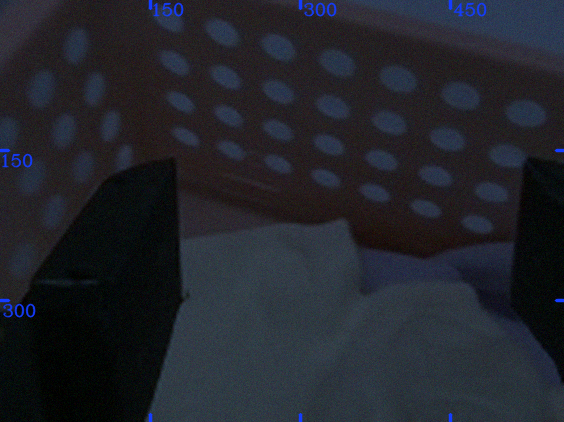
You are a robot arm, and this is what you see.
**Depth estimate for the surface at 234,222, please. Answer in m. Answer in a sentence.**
Relative to the camera, the surface at 234,222 sits at a depth of 0.217 m.

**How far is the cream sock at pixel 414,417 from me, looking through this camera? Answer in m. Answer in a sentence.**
In camera coordinates, the cream sock at pixel 414,417 has a depth of 0.141 m.

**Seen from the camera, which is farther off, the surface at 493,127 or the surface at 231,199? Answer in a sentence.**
Of the two, the surface at 493,127 and the surface at 231,199, the farther is the surface at 231,199.

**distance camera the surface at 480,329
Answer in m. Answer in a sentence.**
The distance from the camera to the surface at 480,329 is 0.160 m.

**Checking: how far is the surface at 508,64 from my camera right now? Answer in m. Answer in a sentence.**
Relative to the camera, the surface at 508,64 sits at a depth of 0.145 m.

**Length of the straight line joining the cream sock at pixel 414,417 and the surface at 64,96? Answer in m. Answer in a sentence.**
The distance of the cream sock at pixel 414,417 from the surface at 64,96 is about 0.109 m.

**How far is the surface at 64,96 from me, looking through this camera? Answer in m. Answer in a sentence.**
The distance from the camera to the surface at 64,96 comes out to 0.167 m.

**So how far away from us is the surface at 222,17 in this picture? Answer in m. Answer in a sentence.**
From the lens, the surface at 222,17 is about 0.163 m away.

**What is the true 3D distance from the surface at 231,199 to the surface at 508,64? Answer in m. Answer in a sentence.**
A straight line from the surface at 231,199 to the surface at 508,64 would be 0.104 m long.

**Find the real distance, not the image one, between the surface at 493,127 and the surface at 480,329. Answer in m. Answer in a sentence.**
The distance from the surface at 493,127 to the surface at 480,329 is 0.047 m.

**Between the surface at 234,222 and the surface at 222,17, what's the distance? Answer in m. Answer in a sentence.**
The actual distance between the surface at 234,222 and the surface at 222,17 is close to 0.074 m.

